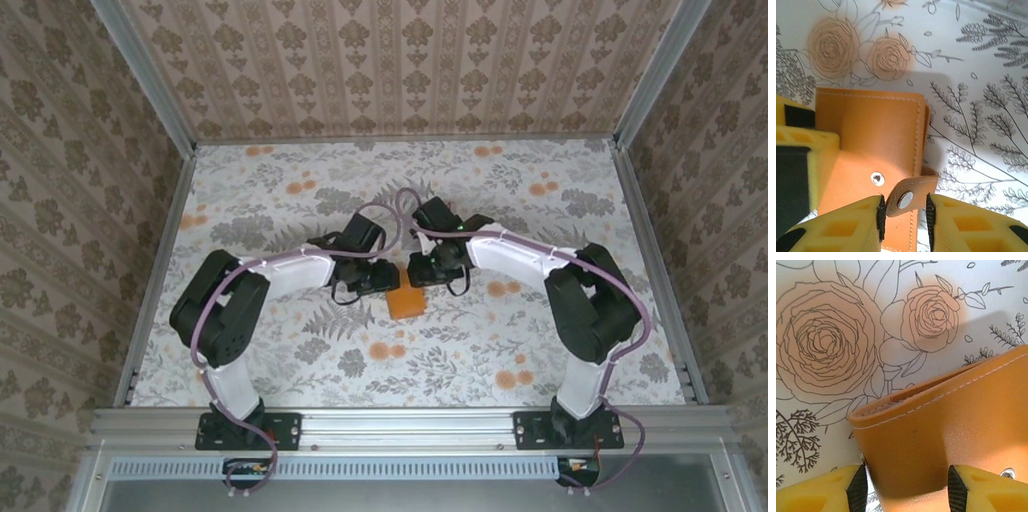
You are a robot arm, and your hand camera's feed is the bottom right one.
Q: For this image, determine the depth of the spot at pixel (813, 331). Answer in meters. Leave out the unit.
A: 0.084
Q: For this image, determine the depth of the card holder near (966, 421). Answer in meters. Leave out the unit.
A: 0.095
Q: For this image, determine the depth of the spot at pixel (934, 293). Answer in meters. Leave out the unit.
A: 0.100
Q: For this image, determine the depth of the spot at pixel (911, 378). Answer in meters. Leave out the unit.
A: 0.103
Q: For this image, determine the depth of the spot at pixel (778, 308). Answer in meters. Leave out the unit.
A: 0.078
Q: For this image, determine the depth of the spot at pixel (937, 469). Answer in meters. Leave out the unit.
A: 0.094
